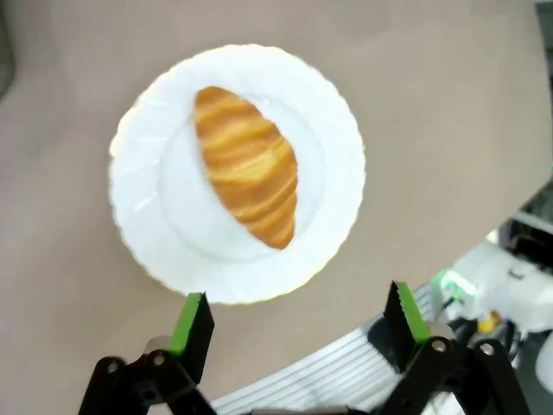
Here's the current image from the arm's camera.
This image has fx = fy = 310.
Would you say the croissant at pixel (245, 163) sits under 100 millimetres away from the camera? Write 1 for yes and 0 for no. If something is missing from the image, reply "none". 0
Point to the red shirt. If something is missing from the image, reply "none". none
